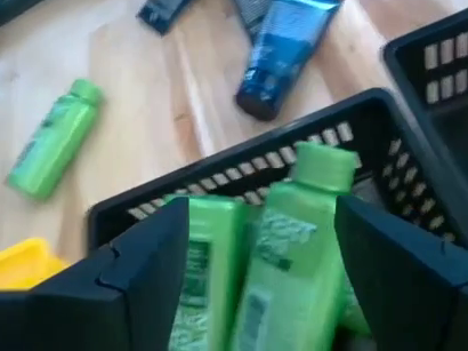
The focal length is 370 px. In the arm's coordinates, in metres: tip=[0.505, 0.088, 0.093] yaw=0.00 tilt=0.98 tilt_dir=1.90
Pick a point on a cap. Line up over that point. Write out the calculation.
Cap: pixel (323, 169)
Where the gripper would land: (301, 239)
Error right in the image ≈ 0.012 m
Error up in the image ≈ 0.024 m
Image right, in the arm's axes = (cos(yaw), sin(yaw)) = (cos(0.00), sin(0.00)) = (1.000, 0.000)
Image up, in the arm's axes = (-sin(yaw), cos(yaw)) = (0.000, 1.000)
Move = error right × image right + error up × image up = 0.012 × (1.000, 0.000) + 0.024 × (0.000, 1.000) = (0.012, 0.024) m
Goal = tip + move = (0.505, 0.088) + (0.012, 0.024) = (0.517, 0.112) m
Length of the move = √(0.012² + 0.024²) = 0.027 m
Lined up to begin with (within 0.02 m)? 0.027 ≥ 0.02, so no
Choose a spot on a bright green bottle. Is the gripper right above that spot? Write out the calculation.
Bright green bottle: pixel (47, 156)
Where the gripper would land: (301, 239)
Error right in the image ≈ -0.187 m
Error up in the image ≈ 0.090 m
Image right, in the arm's axes = (cos(yaw), sin(yaw)) = (cos(0.00), sin(0.00)) = (1.000, 0.000)
Image up, in the arm's axes = (-sin(yaw), cos(yaw)) = (0.000, 1.000)
Move = error right × image right + error up × image up = -0.187 × (1.000, 0.000) + 0.090 × (0.000, 1.000) = (-0.187, 0.090) m
Goal = tip + move = (0.505, 0.088) + (-0.187, 0.090) = (0.318, 0.178) m
Length of the move = √((-0.187)² + 0.090²) = 0.208 m
Lined up (within 0.02 m)? 0.208 ≥ 0.02, so no
